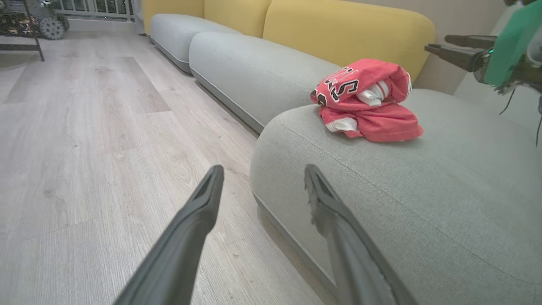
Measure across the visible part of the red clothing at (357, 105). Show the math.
True size ≈ 17.7 cm
Opposite edges: (320, 115), (408, 93)
Size in pixels = √((408 - 320)² + (115 - 93)²) = 91 px
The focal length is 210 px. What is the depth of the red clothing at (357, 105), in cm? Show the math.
Depth = focal length × true size / size in pixels = 210 × 17.7 / 91 = 40.8 cm
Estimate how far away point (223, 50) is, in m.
1.170
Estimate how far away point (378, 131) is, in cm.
40.3
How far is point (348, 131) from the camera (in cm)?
41.5
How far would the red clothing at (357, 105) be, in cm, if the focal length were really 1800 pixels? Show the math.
Depth = focal length × true size / size in pixels = 1800 × 17.7 / 91 = 350.1 cm
